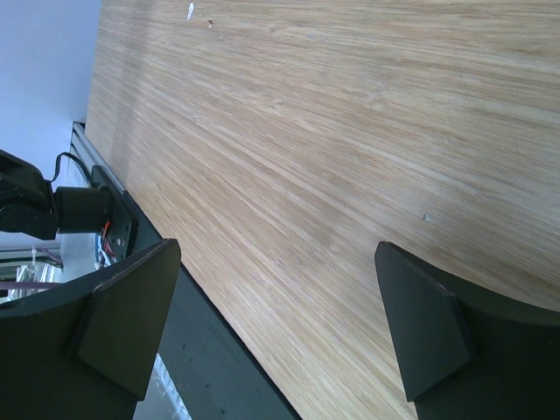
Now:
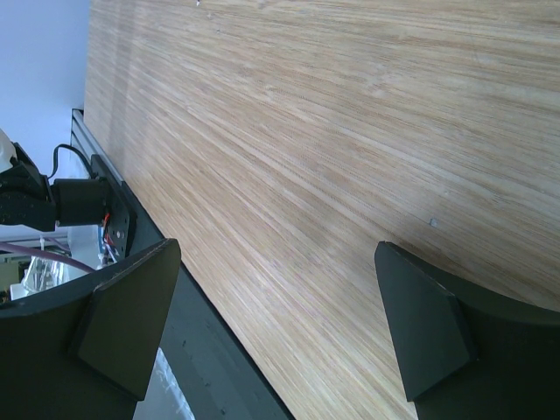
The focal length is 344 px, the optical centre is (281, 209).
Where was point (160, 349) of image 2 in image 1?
[159, 353]
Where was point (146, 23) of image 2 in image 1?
[157, 42]
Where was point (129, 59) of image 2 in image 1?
[137, 74]
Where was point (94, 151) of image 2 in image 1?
[95, 162]
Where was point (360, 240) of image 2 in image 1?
[362, 236]
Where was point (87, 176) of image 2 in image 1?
[87, 185]
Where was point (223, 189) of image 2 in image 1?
[229, 195]
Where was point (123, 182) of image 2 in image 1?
[125, 191]
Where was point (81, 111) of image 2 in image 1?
[83, 124]
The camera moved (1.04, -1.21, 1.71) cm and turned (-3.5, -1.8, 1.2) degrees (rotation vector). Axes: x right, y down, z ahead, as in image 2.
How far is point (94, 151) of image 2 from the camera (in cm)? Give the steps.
In image 1: (95, 162)
Lens distortion: small
With the camera's turn undone = (95, 162) rotated by (3.5, 1.8, -1.2) degrees = (106, 145)
Disparity in x = 106 - 94 = 12 px
Pixels from centre = 106 - 281 = -175 px
Depth = (focal length × move right - pixels from centre × move ahead) / disparity = (344 × 1.04 - (-175) × 1.71) / 12 = (357.76 - (-299.25)) / 12 = 657.01 / 12 = 54.8 cm
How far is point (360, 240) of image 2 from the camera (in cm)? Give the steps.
In image 1: (362, 236)
Lens distortion: small
With the camera's turn undone = (362, 236) rotated by (3.5, 1.8, -1.2) degrees = (374, 213)
Disparity in y = 213 - 240 = -27 px
Pixels from centre = 213 - 209 = 4 px
Depth = (focal length × move down - pixels from centre × move ahead) / disparity = (344 × (-1.21) - 4 × 1.71) / (-27) = (-416.24 - 6.84) / (-27) = -423.08 / (-27) = 15.7 cm
